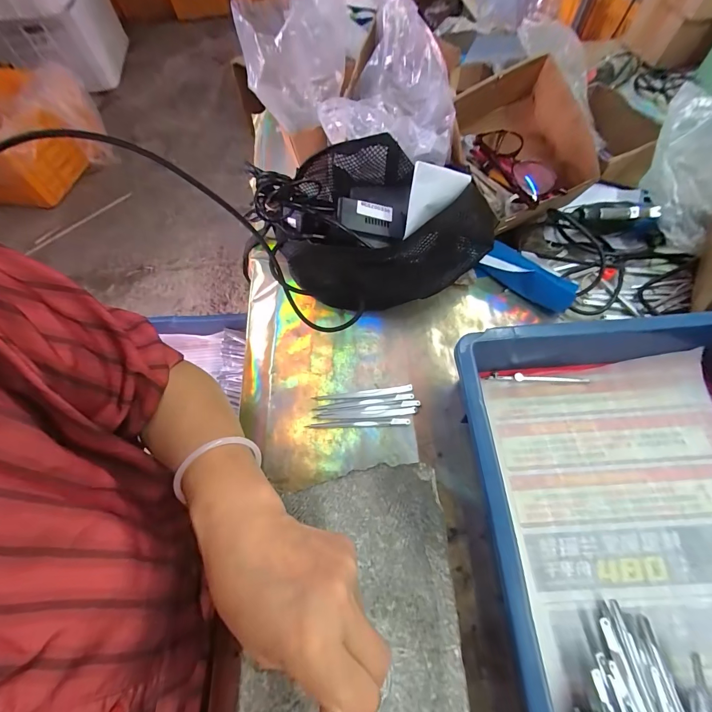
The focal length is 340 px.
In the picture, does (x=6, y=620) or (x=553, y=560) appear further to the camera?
(x=553, y=560)

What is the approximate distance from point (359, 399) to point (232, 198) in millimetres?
1314

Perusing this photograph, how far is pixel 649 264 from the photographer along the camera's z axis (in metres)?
0.429

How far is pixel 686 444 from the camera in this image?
1.079ft

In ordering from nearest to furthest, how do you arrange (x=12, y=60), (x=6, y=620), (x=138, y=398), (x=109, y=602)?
(x=6, y=620)
(x=109, y=602)
(x=138, y=398)
(x=12, y=60)

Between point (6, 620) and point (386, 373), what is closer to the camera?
point (6, 620)

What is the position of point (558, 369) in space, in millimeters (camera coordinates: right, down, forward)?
(216, 14, 364)

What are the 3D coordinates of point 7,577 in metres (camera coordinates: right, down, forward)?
(-0.161, 0.102, 0.158)

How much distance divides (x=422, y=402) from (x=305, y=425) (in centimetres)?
12.6

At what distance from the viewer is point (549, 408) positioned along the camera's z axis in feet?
1.150

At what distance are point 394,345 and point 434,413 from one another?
91mm

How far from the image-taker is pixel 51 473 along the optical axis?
0.632ft

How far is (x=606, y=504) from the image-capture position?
0.310 m

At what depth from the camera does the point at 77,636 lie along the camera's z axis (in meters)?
0.165

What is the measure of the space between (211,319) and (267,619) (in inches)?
23.61

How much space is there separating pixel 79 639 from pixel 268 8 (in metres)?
0.673

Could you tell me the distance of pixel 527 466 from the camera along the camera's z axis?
1.075 ft

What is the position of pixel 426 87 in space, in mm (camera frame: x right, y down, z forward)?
(78, -297, 378)

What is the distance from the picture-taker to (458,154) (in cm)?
39.1

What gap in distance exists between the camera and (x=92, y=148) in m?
1.585

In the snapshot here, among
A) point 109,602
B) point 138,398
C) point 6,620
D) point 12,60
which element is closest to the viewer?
point 6,620

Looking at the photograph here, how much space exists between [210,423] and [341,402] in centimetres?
13.2

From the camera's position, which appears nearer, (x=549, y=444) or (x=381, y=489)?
(x=381, y=489)
